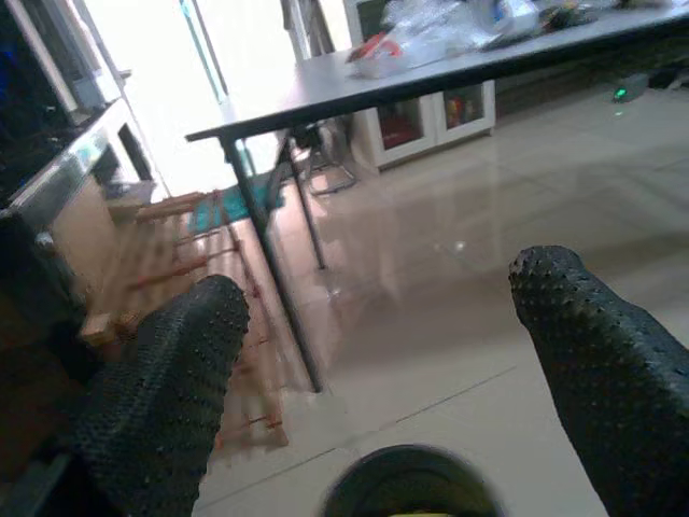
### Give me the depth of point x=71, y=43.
1.312 metres

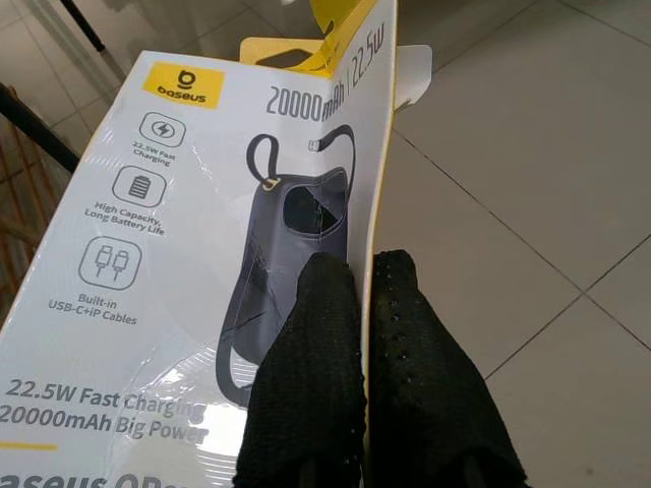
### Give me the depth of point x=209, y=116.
0.140 metres

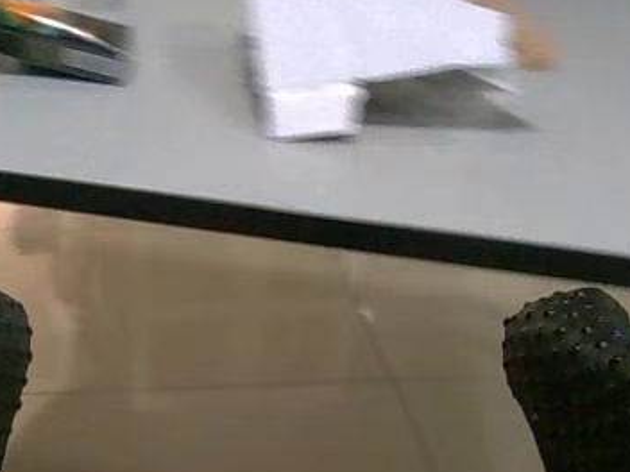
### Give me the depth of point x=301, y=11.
0.373 metres

